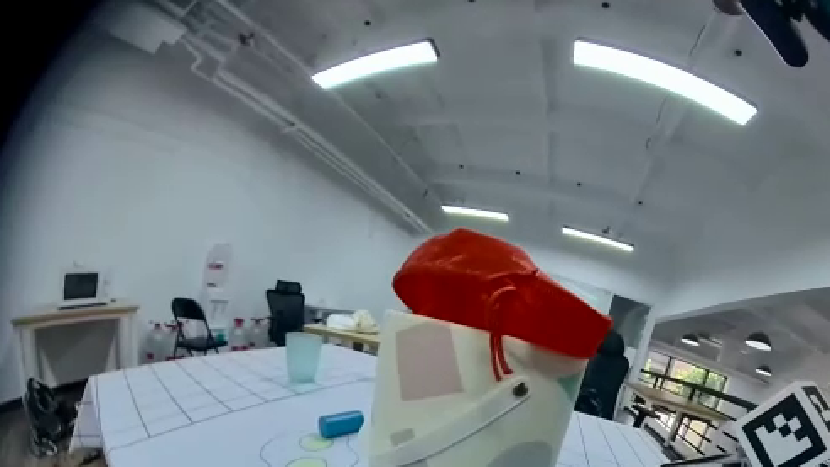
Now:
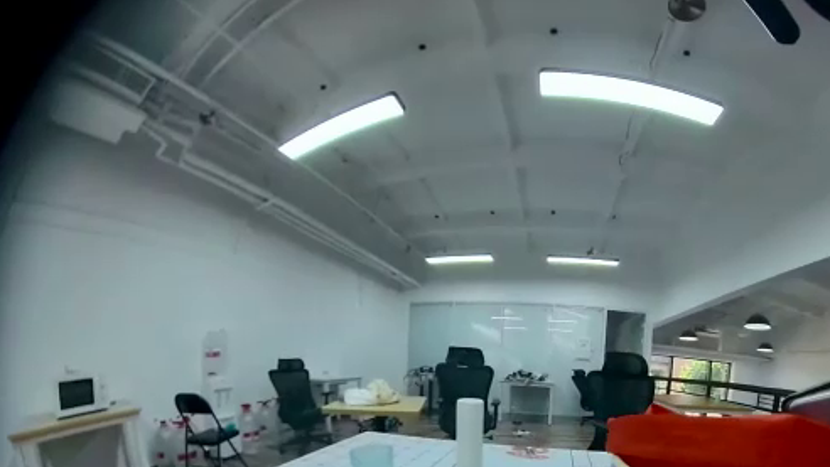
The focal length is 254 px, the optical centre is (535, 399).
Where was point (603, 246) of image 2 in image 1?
[621, 229]
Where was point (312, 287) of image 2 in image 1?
[323, 216]
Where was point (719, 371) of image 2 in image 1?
[714, 382]
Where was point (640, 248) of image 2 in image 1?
[657, 238]
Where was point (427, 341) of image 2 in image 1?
hidden
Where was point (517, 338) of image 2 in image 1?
hidden
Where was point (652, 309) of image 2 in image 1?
[658, 303]
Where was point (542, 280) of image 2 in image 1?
[554, 250]
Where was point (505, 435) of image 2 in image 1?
hidden
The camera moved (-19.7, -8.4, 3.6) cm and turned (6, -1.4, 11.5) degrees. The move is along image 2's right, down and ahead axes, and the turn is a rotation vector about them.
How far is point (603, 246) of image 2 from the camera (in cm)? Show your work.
In image 1: (621, 229)
Lens distortion: too large to triangulate
Depth ≈ 487.9 cm
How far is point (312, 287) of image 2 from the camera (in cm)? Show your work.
In image 1: (323, 216)
Lens distortion: too large to triangulate
Depth ≈ 288.2 cm
